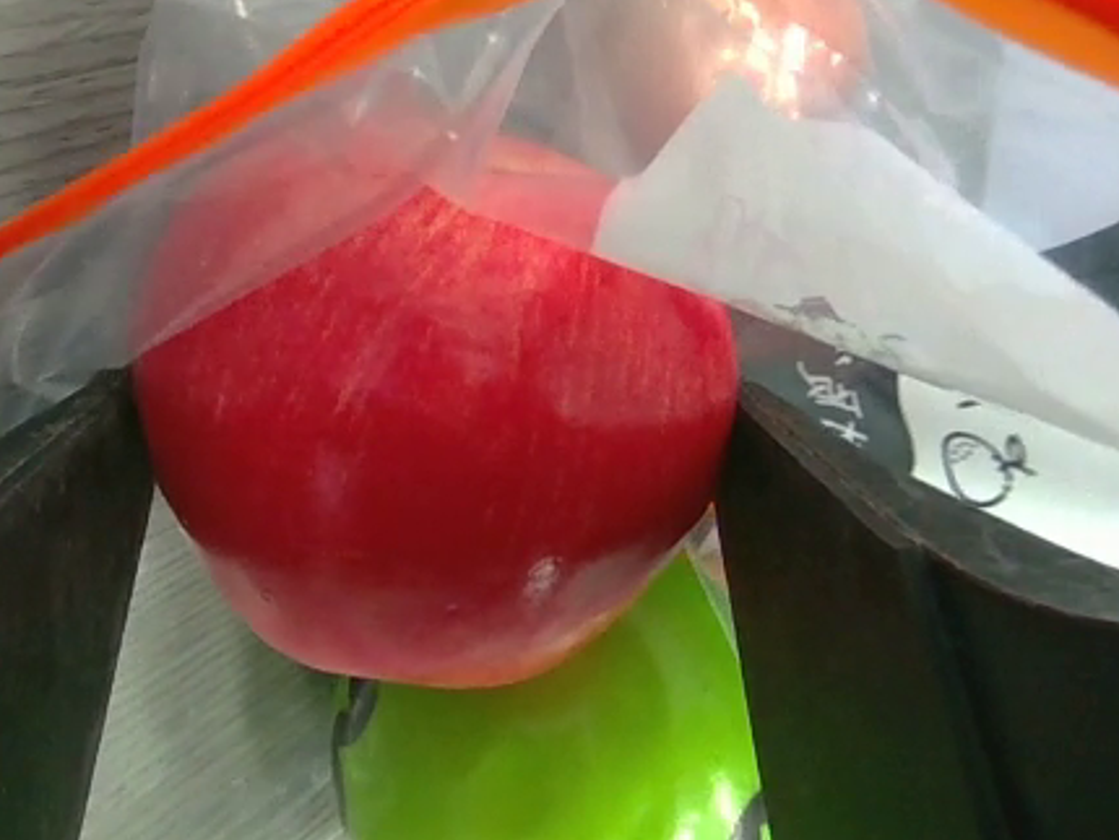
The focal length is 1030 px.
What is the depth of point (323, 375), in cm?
11.3
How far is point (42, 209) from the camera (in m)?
0.14
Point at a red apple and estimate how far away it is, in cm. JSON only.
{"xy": [435, 438], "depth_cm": 11.2}
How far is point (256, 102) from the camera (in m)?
0.14
